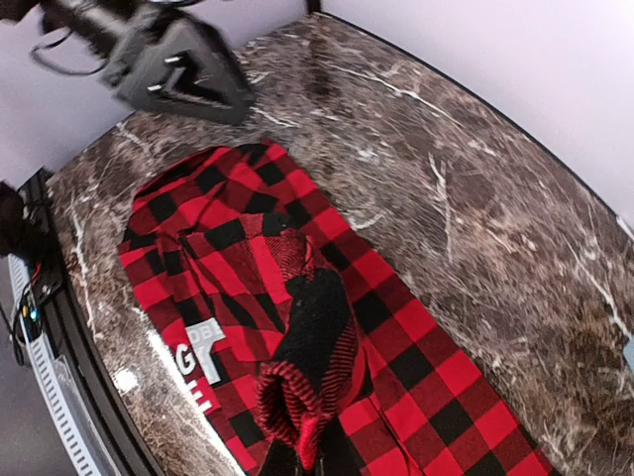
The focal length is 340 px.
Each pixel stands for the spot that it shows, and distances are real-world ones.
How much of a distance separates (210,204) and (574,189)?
53.9 cm

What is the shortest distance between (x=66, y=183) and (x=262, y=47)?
0.469 meters

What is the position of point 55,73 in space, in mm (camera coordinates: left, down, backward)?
(453, -296, -443)

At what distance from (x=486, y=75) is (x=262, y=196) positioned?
43.4cm

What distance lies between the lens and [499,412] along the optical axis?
294 millimetres

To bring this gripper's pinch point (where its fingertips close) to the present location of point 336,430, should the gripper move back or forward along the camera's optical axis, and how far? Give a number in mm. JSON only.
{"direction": "back", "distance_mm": 20}

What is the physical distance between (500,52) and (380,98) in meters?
0.222

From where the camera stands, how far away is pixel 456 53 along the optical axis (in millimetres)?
502

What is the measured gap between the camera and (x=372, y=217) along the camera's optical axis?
0.422 meters

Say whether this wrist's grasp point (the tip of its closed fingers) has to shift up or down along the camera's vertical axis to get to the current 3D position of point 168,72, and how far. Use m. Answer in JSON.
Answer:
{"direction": "up", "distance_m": 0.156}

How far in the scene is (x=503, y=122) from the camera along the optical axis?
47.6cm

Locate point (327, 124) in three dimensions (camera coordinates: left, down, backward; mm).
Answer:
(-30, -175, -500)

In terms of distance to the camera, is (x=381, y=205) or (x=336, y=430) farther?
(x=381, y=205)

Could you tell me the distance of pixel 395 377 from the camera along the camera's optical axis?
32.9 cm

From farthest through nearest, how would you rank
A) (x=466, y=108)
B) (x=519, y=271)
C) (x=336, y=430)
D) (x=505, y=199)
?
1. (x=466, y=108)
2. (x=505, y=199)
3. (x=519, y=271)
4. (x=336, y=430)

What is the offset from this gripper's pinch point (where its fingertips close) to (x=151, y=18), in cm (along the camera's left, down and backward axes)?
(9.7, -18.7, -6.9)

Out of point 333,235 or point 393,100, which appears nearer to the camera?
point 333,235

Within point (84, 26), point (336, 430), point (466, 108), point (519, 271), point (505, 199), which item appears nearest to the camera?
point (336, 430)

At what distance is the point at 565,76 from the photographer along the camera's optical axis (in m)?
0.361

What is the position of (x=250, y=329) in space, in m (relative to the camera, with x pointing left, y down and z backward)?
(0.062, 0.098, -0.354)

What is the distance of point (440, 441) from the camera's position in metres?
0.292

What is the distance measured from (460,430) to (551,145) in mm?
465

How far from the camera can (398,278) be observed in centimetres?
37.1

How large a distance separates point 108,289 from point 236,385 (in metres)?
0.232

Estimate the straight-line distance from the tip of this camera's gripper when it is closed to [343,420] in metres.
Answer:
0.256

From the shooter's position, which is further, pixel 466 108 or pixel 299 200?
pixel 466 108

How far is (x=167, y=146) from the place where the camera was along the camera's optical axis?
51.6cm
